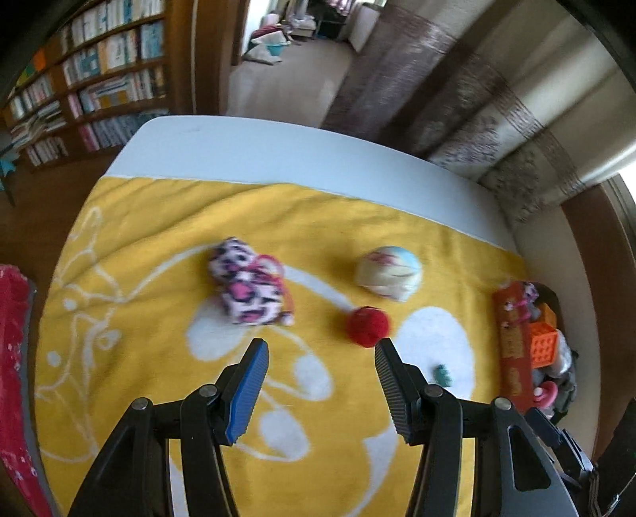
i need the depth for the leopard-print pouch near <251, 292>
0.189 meters
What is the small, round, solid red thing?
It looks like a small red ball.
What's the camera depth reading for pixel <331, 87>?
1.759 meters
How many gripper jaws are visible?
There are two gripper jaws.
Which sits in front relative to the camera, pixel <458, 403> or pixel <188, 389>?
pixel <458, 403>
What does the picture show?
A robot gripper reaches over a bed with a yellow patterned cover and a few small objects on it, with bookshelves and a curtain in the background.
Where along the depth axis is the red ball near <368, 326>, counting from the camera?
0.212 meters
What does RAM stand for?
Random access memory
